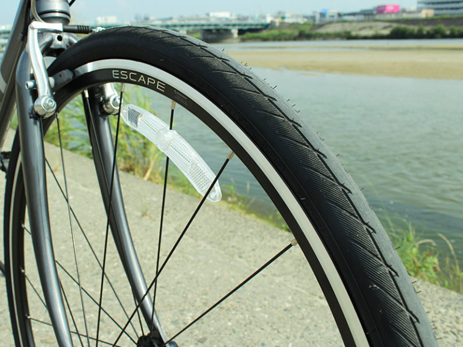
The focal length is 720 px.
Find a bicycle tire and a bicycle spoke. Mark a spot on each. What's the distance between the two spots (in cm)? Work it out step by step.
Bicycle tire: pixel (272, 162), depth ≈ 66.5 cm
Bicycle spoke: pixel (162, 214), depth ≈ 77.4 cm
Difference in the image plane ≈ 12.5 cm
Depth difference = 77.4 − 66.5 = 10.9 cm
Straight-line distance = √(difference in the image plane² + depth difference²) = √(12.5² + 10.9²) = 16.6 cm
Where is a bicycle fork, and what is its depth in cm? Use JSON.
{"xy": [40, 200], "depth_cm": 79.5}
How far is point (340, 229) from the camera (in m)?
0.646
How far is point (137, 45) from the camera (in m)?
0.719
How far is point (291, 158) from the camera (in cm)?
65.6
